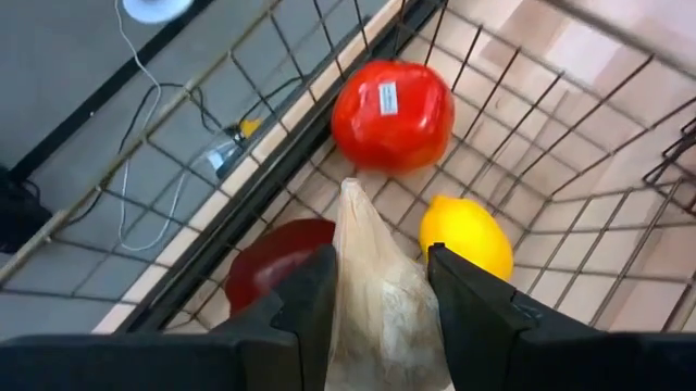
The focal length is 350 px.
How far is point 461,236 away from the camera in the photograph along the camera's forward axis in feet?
0.683

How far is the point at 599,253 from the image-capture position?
24.7 cm

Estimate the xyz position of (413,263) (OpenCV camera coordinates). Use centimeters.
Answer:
(1.8, 1.9, 10.2)

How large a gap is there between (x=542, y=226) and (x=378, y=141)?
0.138m

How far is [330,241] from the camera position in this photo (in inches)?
7.89

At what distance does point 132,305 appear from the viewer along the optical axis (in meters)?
0.244

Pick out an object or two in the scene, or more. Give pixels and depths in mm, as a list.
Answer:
- white garlic (375, 293): 90 mm

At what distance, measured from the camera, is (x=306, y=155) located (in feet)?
0.886

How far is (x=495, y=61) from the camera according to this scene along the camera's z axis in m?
0.291

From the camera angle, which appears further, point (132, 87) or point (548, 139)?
point (132, 87)

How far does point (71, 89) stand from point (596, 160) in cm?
170.9

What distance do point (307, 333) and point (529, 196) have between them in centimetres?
24.1

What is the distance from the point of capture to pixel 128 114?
4.199 ft

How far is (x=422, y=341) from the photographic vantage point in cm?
8.7

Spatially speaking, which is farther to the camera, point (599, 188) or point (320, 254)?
point (599, 188)

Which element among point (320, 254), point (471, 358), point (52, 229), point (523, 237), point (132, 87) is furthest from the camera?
point (132, 87)

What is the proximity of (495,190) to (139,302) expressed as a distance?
0.267 m

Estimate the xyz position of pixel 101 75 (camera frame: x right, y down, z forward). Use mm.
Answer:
(-962, -476, 1344)
